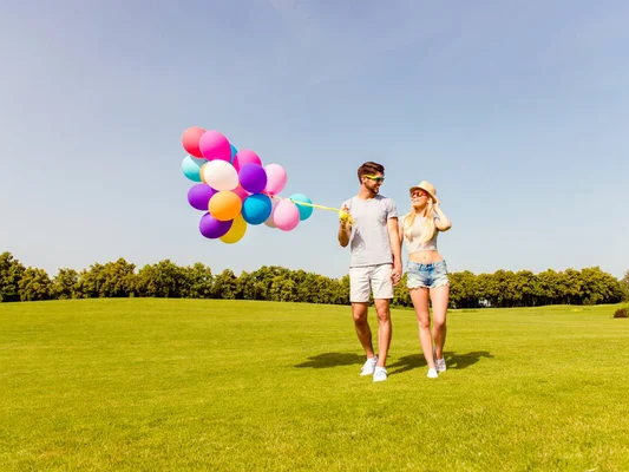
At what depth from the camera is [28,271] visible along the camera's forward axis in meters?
77.5

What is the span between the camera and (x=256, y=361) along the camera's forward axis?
801 cm

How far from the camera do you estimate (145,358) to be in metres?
9.44

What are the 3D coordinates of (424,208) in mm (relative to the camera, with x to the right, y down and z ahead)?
(1571, -398, 6540)

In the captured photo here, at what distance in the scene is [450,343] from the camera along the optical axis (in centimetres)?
1057

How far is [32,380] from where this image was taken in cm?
681

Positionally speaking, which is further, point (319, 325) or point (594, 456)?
point (319, 325)

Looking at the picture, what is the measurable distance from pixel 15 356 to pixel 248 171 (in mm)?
7311

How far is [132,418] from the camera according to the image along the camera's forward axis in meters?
4.29

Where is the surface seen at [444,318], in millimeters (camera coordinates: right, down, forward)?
(1754, 1109, 6177)

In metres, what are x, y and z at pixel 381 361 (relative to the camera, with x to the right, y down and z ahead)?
(0.87, 1.63, 5.91)

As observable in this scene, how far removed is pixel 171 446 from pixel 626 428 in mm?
3377

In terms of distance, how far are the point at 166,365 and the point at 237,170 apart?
3.78 m

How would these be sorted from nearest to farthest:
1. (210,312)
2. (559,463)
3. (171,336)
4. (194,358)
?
(559,463), (194,358), (171,336), (210,312)

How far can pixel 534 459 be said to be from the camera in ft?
9.54

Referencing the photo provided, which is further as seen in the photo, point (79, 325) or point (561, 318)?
point (561, 318)

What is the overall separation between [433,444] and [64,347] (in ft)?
37.7

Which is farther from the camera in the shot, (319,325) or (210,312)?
(210,312)

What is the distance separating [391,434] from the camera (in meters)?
3.47

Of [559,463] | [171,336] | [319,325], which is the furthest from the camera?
[319,325]

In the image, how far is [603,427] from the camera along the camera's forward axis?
11.2 ft

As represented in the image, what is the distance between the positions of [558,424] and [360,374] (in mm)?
2961

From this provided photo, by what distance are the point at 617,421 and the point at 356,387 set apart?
2503 millimetres
